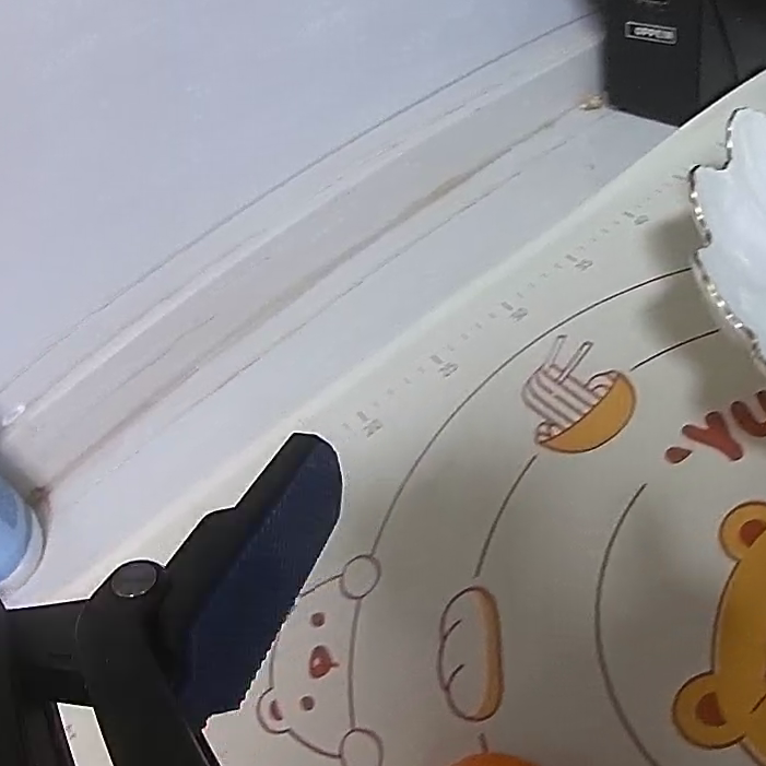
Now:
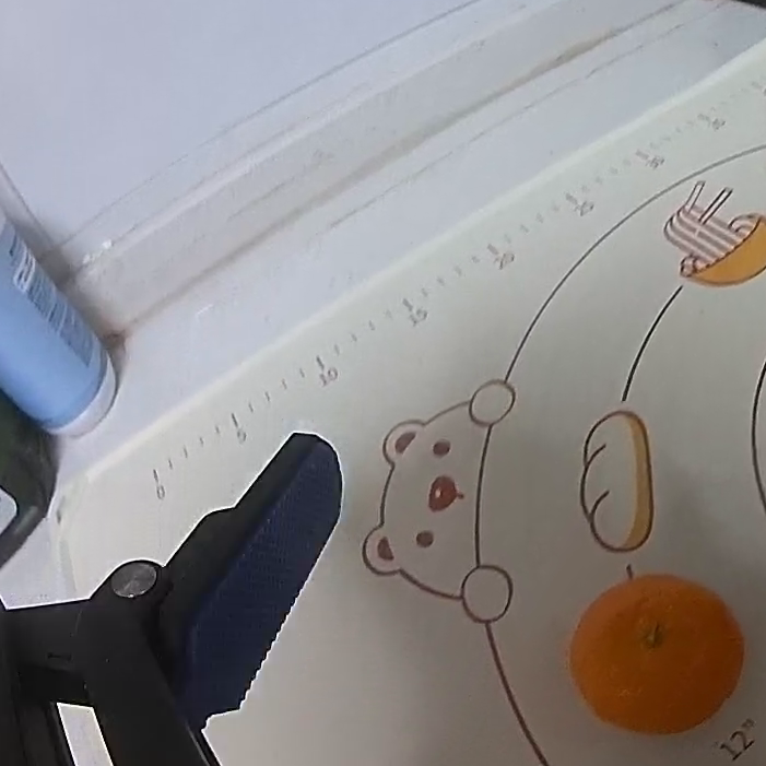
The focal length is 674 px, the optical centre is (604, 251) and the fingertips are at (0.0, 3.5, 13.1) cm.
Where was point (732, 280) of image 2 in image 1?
[585, 446]
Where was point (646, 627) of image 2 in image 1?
out of view
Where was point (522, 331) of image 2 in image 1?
[387, 504]
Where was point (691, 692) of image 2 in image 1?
out of view
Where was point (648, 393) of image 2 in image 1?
[500, 568]
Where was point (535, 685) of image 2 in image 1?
out of view
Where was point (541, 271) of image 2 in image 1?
[405, 439]
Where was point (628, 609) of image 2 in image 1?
out of view
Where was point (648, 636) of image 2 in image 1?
out of view
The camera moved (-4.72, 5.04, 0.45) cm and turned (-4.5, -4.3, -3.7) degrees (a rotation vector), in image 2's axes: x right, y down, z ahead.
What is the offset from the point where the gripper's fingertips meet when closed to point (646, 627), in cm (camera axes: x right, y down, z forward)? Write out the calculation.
Match in image 1: out of view, so can't triangulate
Depth ≈ 15.4 cm
Right of the camera ≈ 1.1 cm
Down from the camera ≈ 9.7 cm
From the fingertips = (right, down, depth) - fingertips = (1.1, 9.7, 15.4) - (0.0, 3.5, 13.1) = (1.1, 6.2, 2.3) cm
Between the fingers? no
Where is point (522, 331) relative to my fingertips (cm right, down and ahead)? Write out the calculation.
Match in image 1: (387, 504)
Lens distortion: too large to triangulate
Depth ≈ 28.3 cm
Right of the camera = (x - centre x) · depth / focal length = (522 - 604) · 28.3 / 674 = -3.4 cm
Down from the camera = (y - centre y) · depth / focal length = (331 - 251) · 28.3 / 674 = 3.4 cm
From the fingertips = (right, down, depth) - fingertips = (-3.4, 3.4, 28.3) - (0.0, 3.5, 13.1) = (-3.4, -0.1, 15.2) cm
Between the fingers? no
